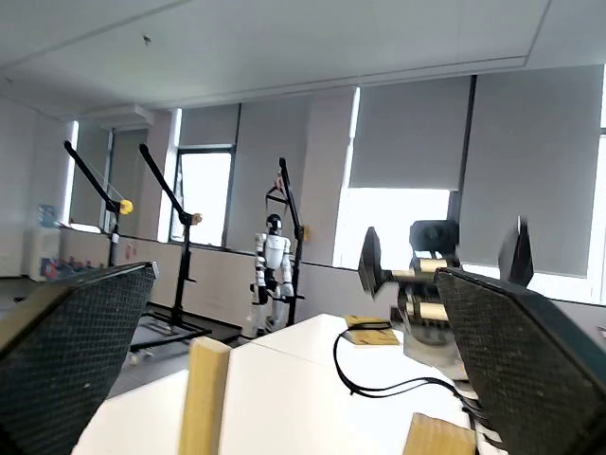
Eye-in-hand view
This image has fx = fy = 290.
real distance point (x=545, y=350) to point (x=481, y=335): 1.7cm
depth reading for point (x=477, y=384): 7.6cm
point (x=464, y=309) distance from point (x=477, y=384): 1.9cm
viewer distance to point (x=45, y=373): 5.8cm
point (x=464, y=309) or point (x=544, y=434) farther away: point (x=464, y=309)
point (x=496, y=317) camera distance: 6.8cm
